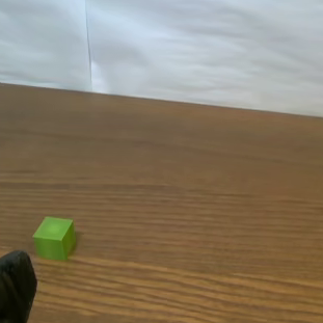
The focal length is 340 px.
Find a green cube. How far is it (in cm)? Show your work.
Position in the image: (55, 236)
Opposite edges: (53, 217), (53, 259)
Apparent size = 259 − 217 = 42 px
True size ≈ 3.7 cm
Distance from the camera = focal length × true size ÷ apparent size = 340 × 3.7 ÷ 42 = 30.0 cm
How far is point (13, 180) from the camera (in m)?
0.394
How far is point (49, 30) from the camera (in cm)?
57.5
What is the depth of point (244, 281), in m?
0.303
